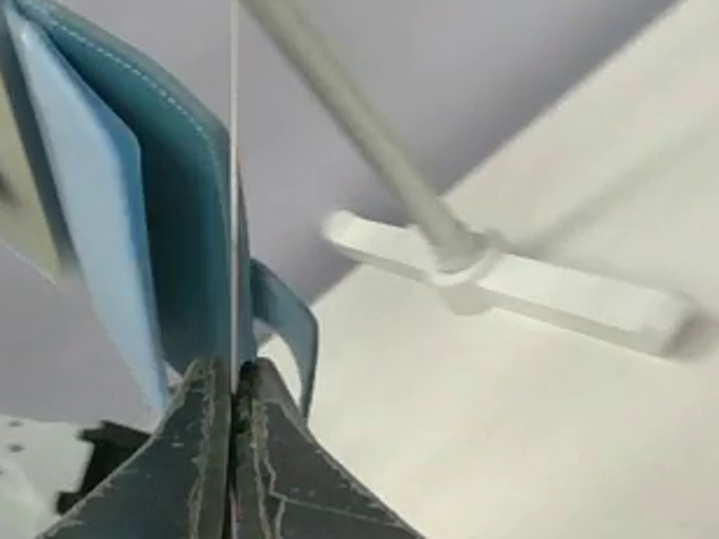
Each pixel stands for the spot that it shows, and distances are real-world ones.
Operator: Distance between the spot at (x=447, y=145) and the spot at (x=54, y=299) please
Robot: 34.7 centimetres
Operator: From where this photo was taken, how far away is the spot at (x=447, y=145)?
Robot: 83.8 centimetres
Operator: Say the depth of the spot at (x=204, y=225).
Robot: 19.6 centimetres
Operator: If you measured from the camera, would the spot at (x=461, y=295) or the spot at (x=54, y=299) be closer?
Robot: the spot at (x=461, y=295)
